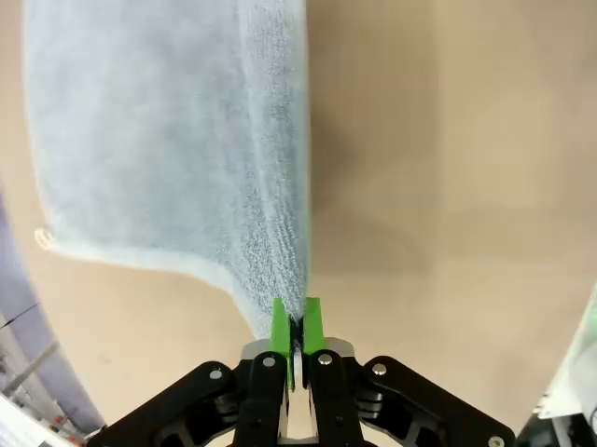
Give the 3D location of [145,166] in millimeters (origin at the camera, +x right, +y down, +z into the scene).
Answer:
(-113, -48, 232)

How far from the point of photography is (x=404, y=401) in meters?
0.089

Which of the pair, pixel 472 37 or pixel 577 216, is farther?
pixel 577 216

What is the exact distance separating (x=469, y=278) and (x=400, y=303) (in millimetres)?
52

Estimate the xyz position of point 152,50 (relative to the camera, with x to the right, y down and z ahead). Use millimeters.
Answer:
(-100, -123, 195)

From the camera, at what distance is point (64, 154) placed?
247mm

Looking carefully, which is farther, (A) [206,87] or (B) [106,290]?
(B) [106,290]

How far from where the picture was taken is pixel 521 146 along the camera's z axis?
169 mm

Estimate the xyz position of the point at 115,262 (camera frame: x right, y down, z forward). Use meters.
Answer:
(-0.168, 0.030, 0.280)

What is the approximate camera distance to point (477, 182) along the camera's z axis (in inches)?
7.29

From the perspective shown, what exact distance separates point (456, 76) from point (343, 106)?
69mm

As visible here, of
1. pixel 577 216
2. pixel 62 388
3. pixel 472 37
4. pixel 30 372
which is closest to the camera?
pixel 472 37

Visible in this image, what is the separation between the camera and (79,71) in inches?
8.33

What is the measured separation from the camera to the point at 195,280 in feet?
0.868

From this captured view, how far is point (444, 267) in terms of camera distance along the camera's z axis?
21.2 cm

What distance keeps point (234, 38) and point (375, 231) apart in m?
0.151

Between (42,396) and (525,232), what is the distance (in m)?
4.165

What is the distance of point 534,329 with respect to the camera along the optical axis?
213 millimetres

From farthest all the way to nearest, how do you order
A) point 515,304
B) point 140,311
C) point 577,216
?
1. point 140,311
2. point 515,304
3. point 577,216

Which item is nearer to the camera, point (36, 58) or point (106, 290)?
point (36, 58)

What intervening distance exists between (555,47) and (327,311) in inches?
9.53

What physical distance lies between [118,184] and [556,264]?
1.109 feet

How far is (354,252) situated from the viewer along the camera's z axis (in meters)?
0.222
